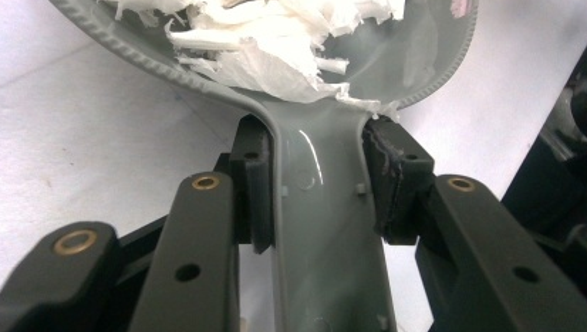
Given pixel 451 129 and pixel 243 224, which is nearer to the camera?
pixel 243 224

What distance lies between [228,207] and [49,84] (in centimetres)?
11.4

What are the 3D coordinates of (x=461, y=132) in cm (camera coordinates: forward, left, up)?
(18.6, -10.2, 2.0)

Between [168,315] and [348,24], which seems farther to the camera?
[348,24]

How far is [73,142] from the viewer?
0.406ft

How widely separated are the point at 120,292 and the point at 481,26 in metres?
0.271

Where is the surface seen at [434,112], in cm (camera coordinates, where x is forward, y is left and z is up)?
(18.4, -8.5, 3.2)

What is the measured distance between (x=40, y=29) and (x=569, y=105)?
99.0 cm

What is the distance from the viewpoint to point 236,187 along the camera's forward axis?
0.080 m

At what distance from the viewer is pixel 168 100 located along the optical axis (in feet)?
0.463

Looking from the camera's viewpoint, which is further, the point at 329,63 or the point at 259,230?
the point at 329,63

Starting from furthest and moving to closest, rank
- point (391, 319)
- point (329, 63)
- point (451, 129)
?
point (451, 129) > point (329, 63) > point (391, 319)

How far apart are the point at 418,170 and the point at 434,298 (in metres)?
0.031

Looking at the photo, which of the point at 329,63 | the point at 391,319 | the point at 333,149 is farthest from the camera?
the point at 329,63

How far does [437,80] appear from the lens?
0.359ft

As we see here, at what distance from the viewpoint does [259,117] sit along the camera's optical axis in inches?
3.76

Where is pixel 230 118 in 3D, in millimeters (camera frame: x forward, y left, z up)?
(146, 30, 23)

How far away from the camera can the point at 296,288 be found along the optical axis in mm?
78

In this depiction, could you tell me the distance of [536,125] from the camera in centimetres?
20.9

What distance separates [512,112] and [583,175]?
0.329 m

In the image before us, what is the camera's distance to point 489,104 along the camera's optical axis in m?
0.201

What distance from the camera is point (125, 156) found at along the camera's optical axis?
0.420 feet

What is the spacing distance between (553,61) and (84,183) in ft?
1.056
